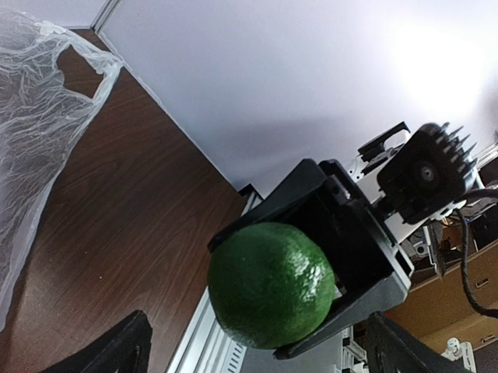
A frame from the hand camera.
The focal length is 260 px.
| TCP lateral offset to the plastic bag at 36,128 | left 0.25 m |
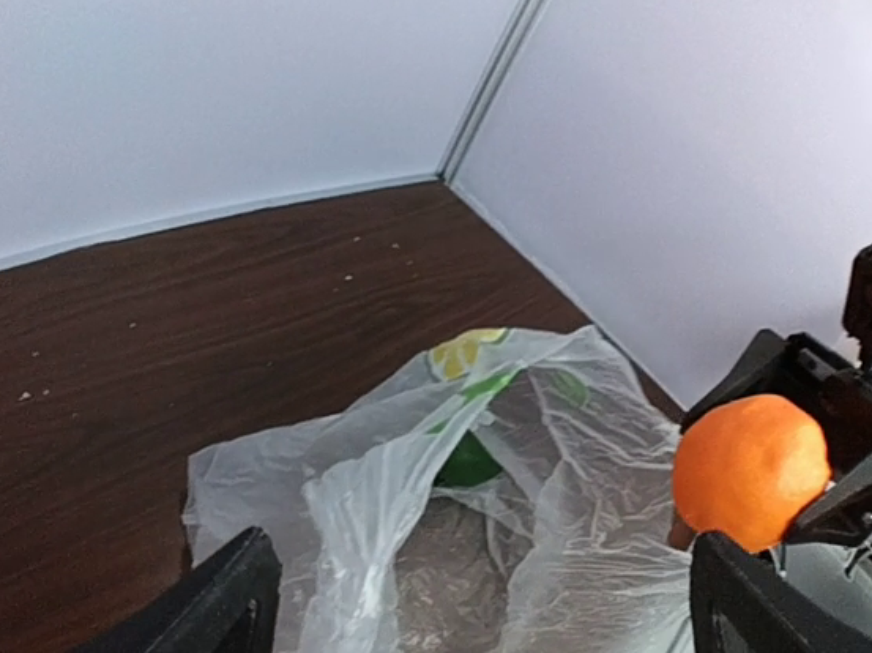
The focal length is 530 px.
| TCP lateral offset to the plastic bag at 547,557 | right 0.05 m |
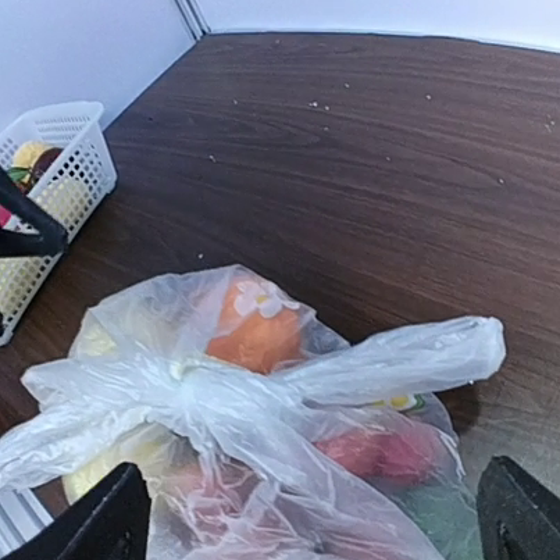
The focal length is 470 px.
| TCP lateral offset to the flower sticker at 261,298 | left 0.03 m |
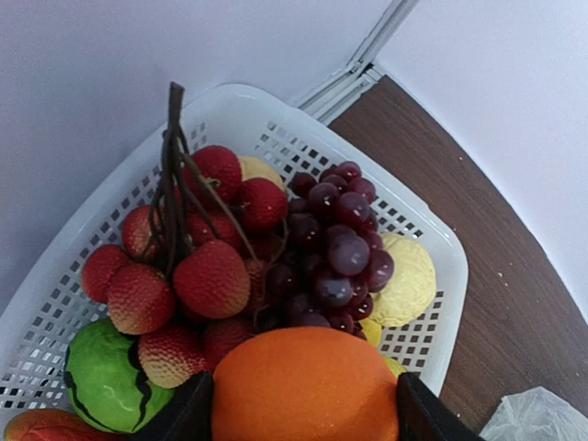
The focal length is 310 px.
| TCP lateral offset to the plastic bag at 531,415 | right 0.33 m |
